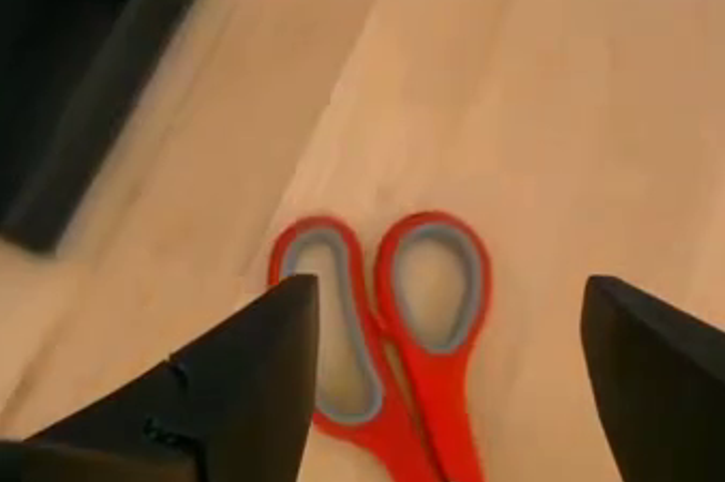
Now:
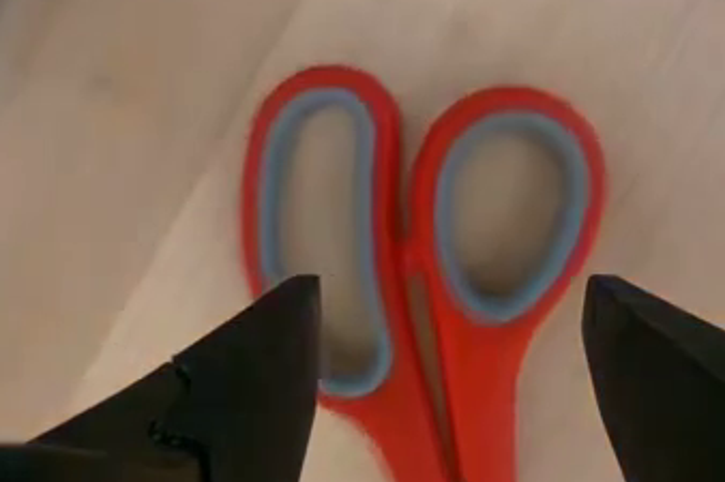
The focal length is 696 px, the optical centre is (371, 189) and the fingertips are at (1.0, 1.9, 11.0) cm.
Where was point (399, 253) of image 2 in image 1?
[375, 323]
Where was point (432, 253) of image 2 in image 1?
[395, 317]
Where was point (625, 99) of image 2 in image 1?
[492, 213]
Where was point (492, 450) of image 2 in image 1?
[460, 447]
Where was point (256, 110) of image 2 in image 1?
[271, 248]
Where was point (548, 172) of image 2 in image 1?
[455, 264]
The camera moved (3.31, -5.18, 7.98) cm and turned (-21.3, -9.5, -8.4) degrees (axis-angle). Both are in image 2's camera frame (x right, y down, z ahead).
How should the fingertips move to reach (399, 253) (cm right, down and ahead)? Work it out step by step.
Match in image 1: (375, 323)
Lens distortion: small
Without the rotation = (375, 323) rotated by (21.3, 9.5, 8.4) degrees = (492, 69)
Shift in y = 69 - 253 = -184 px
Pixels from centre = 69 - 189 = -120 px
Depth = (focal length × move down - pixels from centre × move ahead) / shift = (696 × (-5.18) - (-120) × 7.98) / (-184) = (-3605.28 - (-957.6)) / (-184) = -2647.68 / (-184) = 14.4 cm
Right of the camera = (x - centre x) × depth / focal length = (399 - 371) × 14.4 / 696 = 0.6 cm
Down from the camera = (y - centre y) × depth / focal length = (253 - 189) × 14.4 / 696 = 1.3 cm
Offset = (right, down, depth) - fingertips = (0.6, 1.3, 14.4) - (1.0, 1.9, 11.0) = (-0.4, -0.6, 3.4) cm
Between the fingers? no
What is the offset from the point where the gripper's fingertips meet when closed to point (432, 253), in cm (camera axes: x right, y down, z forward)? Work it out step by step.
Match in image 1: (395, 317)
Lens distortion: small
Without the rotation = (395, 317) rotated by (21.3, 9.5, 8.4) degrees = (513, 66)
Shift in y = 66 - 253 = -187 px
Pixels from centre = 66 - 189 = -123 px
Depth = (focal length × move down - pixels from centre × move ahead) / shift = (696 × (-5.18) - (-123) × 7.98) / (-187) = (-3605.28 - (-981.54)) / (-187) = -2623.74 / (-187) = 14.0 cm
Right of the camera = (x - centre x) × depth / focal length = (432 - 371) × 14.0 / 696 = 1.2 cm
Down from the camera = (y - centre y) × depth / focal length = (253 - 189) × 14.0 / 696 = 1.3 cm
Offset = (right, down, depth) - fingertips = (1.2, 1.3, 14.0) - (1.0, 1.9, 11.0) = (0.2, -0.6, 3.0) cm
Between the fingers? no
